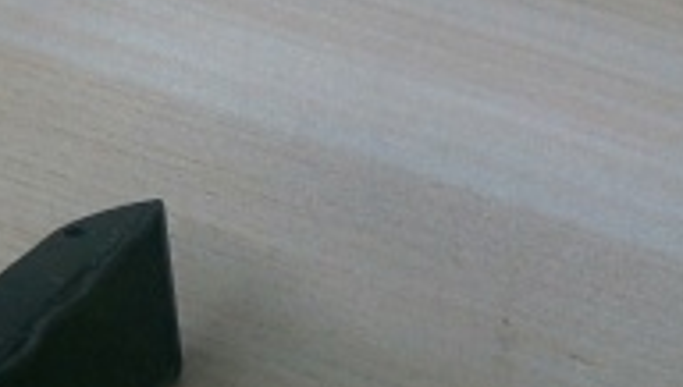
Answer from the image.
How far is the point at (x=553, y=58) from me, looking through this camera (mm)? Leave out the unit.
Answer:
122
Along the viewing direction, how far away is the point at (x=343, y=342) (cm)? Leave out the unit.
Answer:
10.4
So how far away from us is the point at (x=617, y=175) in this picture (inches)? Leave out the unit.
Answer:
4.4
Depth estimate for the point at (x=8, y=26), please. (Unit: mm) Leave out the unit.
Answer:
136
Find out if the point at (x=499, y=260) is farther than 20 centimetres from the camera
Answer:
No
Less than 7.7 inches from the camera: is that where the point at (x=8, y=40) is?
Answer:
Yes
